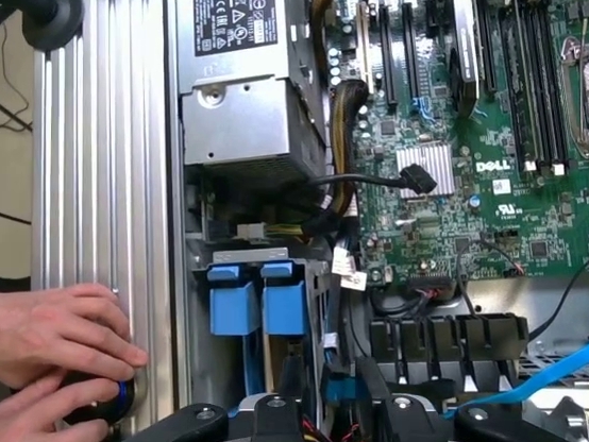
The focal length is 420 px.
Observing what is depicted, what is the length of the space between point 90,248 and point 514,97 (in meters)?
0.432

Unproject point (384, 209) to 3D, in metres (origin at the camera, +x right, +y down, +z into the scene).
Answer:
(0.078, -0.010, 0.361)

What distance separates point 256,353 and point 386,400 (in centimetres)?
16.7

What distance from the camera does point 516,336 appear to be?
0.865 ft

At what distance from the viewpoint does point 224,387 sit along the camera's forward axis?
0.280m

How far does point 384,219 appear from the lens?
36.0 centimetres

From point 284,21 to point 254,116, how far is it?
2.26 inches

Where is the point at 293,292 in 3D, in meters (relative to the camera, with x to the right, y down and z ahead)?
(0.000, 0.040, 0.233)

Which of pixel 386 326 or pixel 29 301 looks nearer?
pixel 386 326

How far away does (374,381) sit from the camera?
115mm

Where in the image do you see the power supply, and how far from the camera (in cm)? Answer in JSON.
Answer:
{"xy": [241, 69], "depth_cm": 23.8}

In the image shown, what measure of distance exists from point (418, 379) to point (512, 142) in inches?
8.25

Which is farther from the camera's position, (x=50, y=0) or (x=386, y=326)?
(x=50, y=0)

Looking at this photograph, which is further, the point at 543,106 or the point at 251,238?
the point at 543,106

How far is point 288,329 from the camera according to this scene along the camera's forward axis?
232mm

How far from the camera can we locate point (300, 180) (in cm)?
29.5

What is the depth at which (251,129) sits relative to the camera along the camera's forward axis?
0.774ft

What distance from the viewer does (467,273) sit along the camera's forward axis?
0.343m
